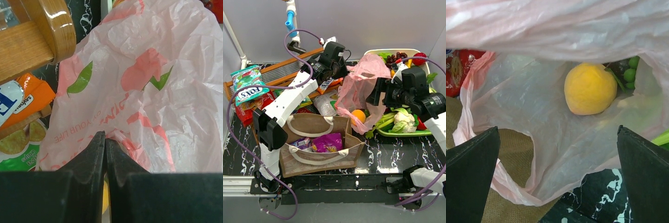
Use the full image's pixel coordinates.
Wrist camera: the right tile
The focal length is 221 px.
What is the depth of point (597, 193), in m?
0.419
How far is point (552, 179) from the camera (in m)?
0.246
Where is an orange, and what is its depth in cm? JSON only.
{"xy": [590, 88], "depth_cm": 30.1}
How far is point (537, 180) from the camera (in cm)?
24.6
